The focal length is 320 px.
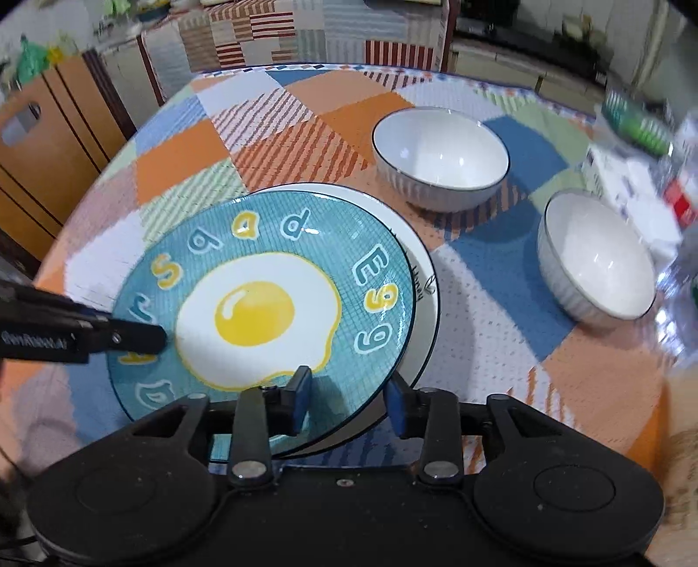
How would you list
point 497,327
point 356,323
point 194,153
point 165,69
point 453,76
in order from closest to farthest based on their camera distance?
point 356,323 < point 497,327 < point 194,153 < point 453,76 < point 165,69

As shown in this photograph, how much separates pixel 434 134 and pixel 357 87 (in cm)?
20.4

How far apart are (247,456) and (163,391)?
13.5 cm

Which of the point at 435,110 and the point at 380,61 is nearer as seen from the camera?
the point at 435,110

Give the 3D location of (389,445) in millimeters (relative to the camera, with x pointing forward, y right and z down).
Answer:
(199, 29, 91)

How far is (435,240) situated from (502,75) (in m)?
1.11

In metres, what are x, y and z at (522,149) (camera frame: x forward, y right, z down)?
(0.327, 0.219, -0.192)

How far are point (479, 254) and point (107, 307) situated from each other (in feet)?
1.15

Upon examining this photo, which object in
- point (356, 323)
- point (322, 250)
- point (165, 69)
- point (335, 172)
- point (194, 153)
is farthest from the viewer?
point (165, 69)

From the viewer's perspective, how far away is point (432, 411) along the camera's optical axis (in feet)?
0.27

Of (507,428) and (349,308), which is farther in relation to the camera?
(349,308)

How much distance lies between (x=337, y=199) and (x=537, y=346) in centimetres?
18.5

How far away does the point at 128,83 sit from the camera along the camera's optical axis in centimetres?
113.2

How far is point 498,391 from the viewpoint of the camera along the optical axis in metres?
0.21

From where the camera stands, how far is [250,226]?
8.62 inches

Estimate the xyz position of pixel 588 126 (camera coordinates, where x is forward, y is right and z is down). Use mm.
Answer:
(366, 402, -296)

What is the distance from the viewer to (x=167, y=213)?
12.06 inches

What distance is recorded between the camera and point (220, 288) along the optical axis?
0.21m

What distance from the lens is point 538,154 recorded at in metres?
0.32

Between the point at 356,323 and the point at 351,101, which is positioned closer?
the point at 356,323

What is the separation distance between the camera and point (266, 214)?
0.22 meters

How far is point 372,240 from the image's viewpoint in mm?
187

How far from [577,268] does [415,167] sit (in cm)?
17.8
